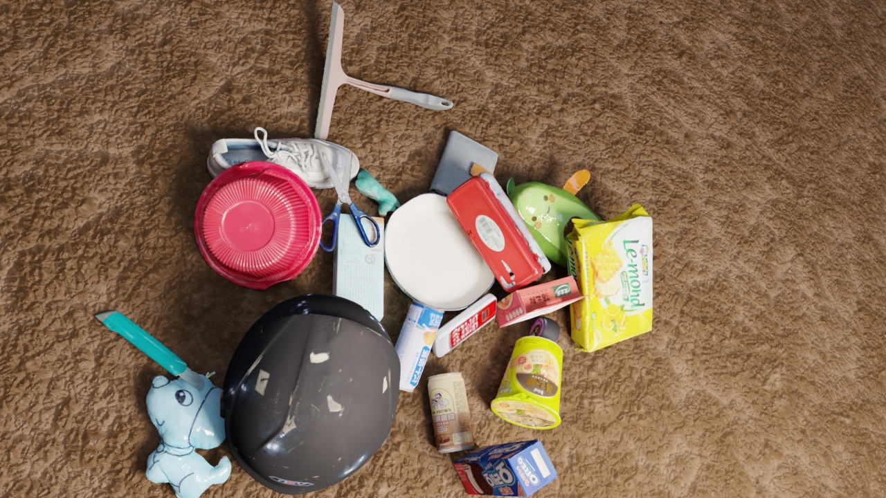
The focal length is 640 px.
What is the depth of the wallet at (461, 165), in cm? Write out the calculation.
Edges: (466, 136), (444, 196)
Physical size ≈ 11.6 cm
Apparent size = √((466 − 444)² + (196 − 136)²) = 64 px
Depth = focal length × physical size ÷ apparent size = 640 × 11.6 ÷ 64 = 116.0 cm
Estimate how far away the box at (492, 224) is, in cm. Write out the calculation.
Edges: (464, 182), (530, 283)
Physical size ≈ 20.5 cm
Apparent size = √((530 − 464)² + (283 − 182)²) = 121 px
Depth = focal length × physical size ÷ apparent size = 640 × 20.5 ÷ 121 = 108.4 cm
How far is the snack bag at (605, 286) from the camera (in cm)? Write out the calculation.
Edges: (610, 219), (616, 343)
Physical size ≈ 21.7 cm
Apparent size = √((616 − 610)² + (343 − 219)²) = 124 px
Depth = focal length × physical size ÷ apparent size = 640 × 21.7 ÷ 124 = 112.0 cm
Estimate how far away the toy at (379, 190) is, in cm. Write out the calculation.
Edges: (358, 172), (393, 211)
Physical size ≈ 8.8 cm
Apparent size = √((393 − 358)² + (211 − 172)²) = 52 px
Depth = focal length × physical size ÷ apparent size = 640 × 8.8 ÷ 52 = 108.3 cm
